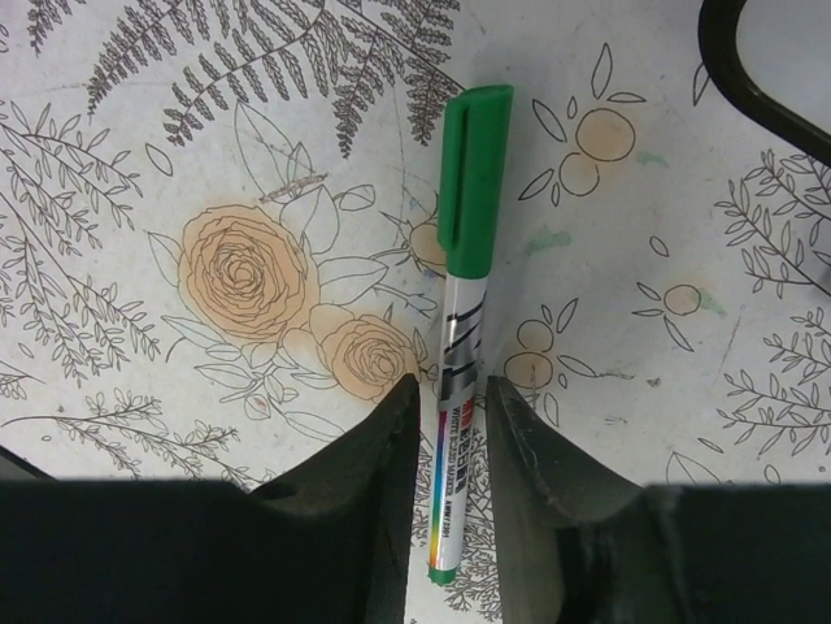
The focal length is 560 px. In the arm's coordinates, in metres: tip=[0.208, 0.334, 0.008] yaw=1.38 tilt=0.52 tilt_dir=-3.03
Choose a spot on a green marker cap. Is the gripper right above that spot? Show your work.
Green marker cap: pixel (478, 111)
Going straight down, the gripper lands at: (455, 387)
Error right in the image ≈ 0.007 m
Error up in the image ≈ 0.070 m
Image right, in the arm's axes = (cos(yaw), sin(yaw)) = (cos(1.38), sin(1.38)) = (0.190, 0.982)
Image up, in the arm's axes = (-sin(yaw), cos(yaw)) = (-0.982, 0.190)
Move = error right · image right + error up · image up = 0.007 · (0.190, 0.982) + 0.070 · (-0.982, 0.190) = (-0.067, 0.020) m
Goal = tip + move = (0.208, 0.334) + (-0.067, 0.020) = (0.141, 0.354) m
Distance to move = √((-0.067)² + 0.020²) = 0.070 m
Lined up (within 0.02 m)? 0.070 ≥ 0.02, so no
